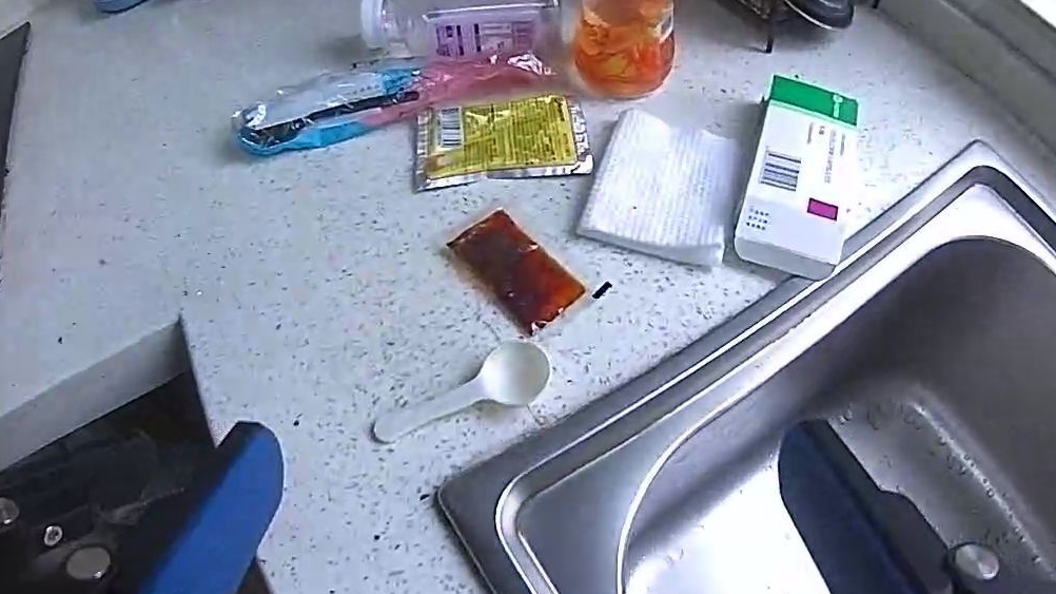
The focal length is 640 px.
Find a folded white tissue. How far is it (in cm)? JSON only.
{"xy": [663, 186], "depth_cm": 34.2}
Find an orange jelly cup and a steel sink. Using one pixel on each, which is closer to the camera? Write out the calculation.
Orange jelly cup: at (626, 35), depth: about 35.9 cm
Steel sink: at (951, 476), depth: about 41.9 cm
Comparison: 35.9 < 41.9
Closer to the camera: orange jelly cup
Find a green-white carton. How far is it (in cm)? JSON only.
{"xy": [800, 180], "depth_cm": 32.1}
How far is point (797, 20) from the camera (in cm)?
45.4
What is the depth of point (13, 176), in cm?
38.2
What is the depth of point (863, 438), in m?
0.449
